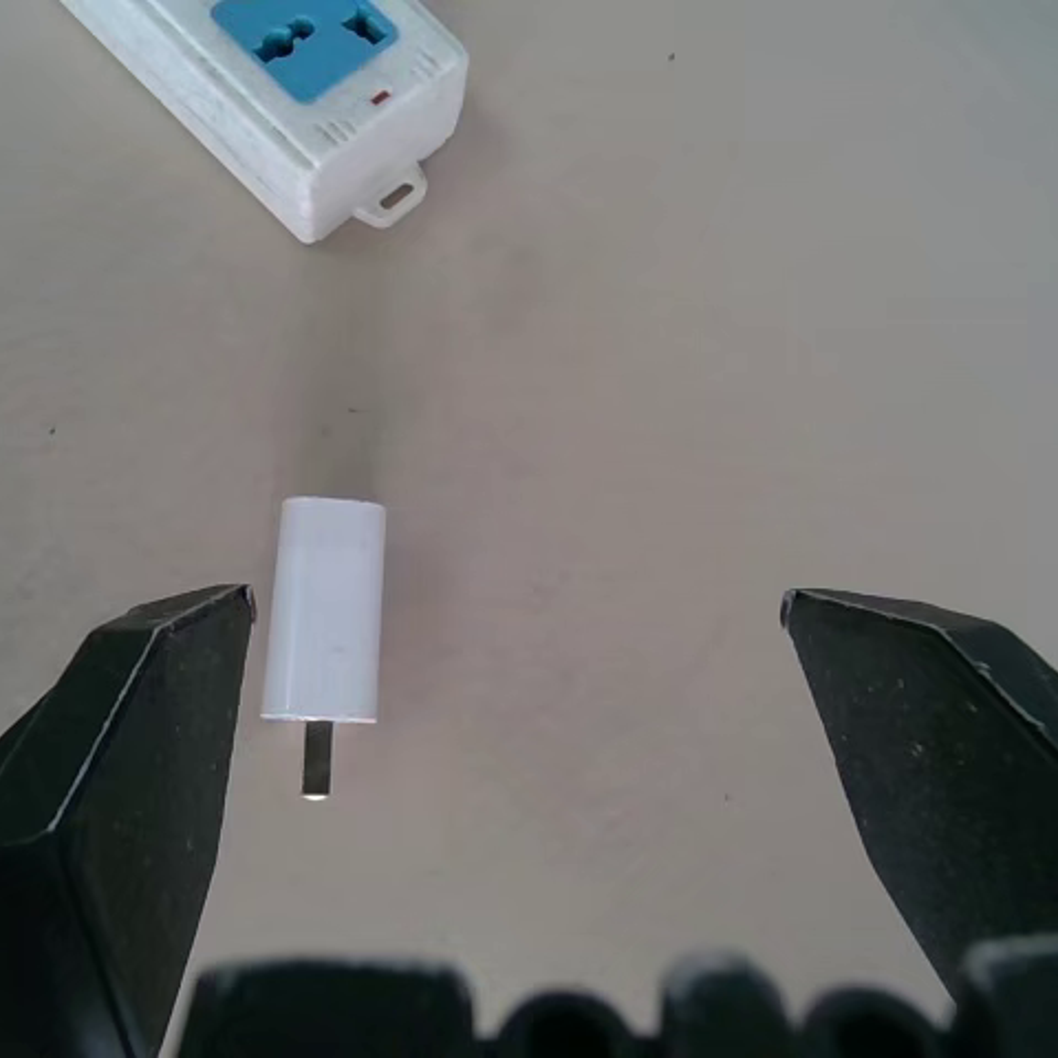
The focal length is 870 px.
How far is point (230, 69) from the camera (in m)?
0.198
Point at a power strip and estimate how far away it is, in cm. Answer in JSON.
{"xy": [287, 91], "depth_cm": 19.9}
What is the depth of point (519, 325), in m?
0.232
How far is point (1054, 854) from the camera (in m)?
0.063
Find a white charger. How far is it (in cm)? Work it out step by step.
Position in the image: (322, 611)
Opposite edges: (269, 644), (377, 652)
Size in the image = √((377 − 269)² + (652 − 644)²) = 108 px
True size ≈ 2.2 cm
Distance = focal length × true size / size in the image = 870 × 2.2 / 108 = 17.7 cm
